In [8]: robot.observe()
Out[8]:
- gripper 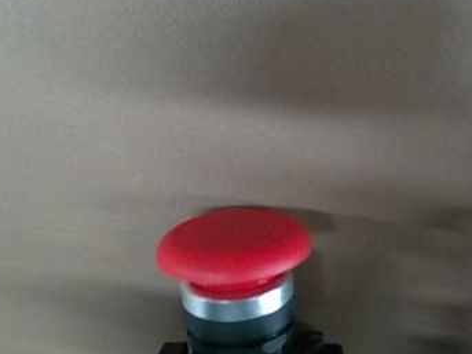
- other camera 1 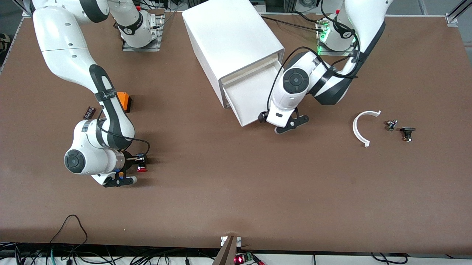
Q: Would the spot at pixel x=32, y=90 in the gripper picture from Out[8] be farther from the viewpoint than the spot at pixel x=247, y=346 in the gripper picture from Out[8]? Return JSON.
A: {"estimate": true}
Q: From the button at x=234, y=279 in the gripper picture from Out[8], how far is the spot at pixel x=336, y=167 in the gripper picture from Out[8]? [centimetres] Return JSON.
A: {"estimate_cm": 4.3}
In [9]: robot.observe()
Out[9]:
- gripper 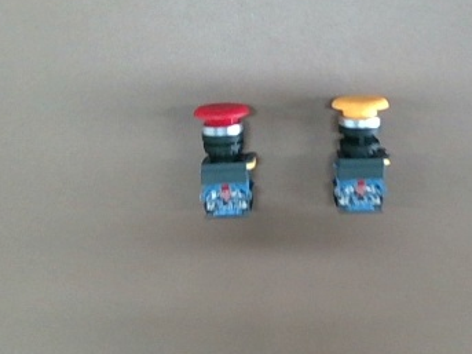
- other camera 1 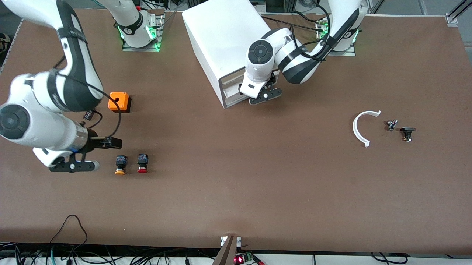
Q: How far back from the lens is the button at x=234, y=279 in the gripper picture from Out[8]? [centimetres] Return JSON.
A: {"estimate_cm": 12.3}
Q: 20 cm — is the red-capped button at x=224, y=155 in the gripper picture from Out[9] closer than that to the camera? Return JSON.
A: {"estimate": false}
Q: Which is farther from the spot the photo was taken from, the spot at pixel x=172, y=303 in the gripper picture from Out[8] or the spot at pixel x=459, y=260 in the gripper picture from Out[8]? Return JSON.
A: {"estimate": "spot at pixel x=172, y=303 in the gripper picture from Out[8]"}
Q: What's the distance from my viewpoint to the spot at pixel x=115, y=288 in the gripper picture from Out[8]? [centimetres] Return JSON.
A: {"estimate_cm": 17.5}
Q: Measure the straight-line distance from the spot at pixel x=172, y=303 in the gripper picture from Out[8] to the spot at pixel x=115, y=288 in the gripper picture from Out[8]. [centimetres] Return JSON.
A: {"estimate_cm": 2.0}
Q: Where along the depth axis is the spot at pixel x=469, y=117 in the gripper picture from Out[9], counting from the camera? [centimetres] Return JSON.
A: {"estimate_cm": 37.6}
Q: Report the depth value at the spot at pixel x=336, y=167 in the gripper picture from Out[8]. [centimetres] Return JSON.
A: {"estimate_cm": 14.3}
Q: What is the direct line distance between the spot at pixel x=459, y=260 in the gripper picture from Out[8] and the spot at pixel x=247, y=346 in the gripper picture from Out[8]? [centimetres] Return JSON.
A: {"estimate_cm": 6.3}
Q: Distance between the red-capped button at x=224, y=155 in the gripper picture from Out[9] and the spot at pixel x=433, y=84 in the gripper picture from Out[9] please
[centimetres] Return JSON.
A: {"estimate_cm": 15.9}
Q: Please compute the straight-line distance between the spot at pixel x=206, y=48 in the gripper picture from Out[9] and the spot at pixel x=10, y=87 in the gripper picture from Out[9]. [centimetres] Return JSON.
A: {"estimate_cm": 14.7}
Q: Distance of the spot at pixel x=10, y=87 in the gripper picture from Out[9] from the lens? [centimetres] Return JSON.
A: {"estimate_cm": 40.4}
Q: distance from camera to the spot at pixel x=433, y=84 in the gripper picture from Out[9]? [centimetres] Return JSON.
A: {"estimate_cm": 37.4}
